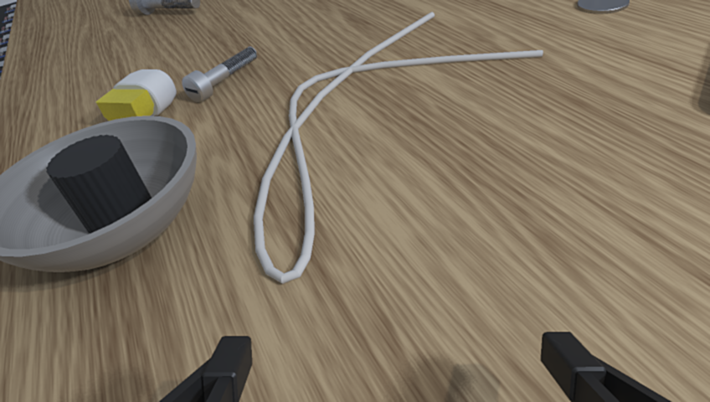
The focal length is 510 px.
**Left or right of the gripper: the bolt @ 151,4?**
Left, that's it.

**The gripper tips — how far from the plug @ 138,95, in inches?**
Approximately 7.9 inches.

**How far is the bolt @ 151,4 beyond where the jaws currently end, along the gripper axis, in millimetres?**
That'd be 325 millimetres.

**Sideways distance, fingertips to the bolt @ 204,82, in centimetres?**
I'd say 8.3 centimetres left.

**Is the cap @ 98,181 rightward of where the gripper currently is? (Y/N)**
N

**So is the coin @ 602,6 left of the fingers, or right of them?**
Hmm, right.

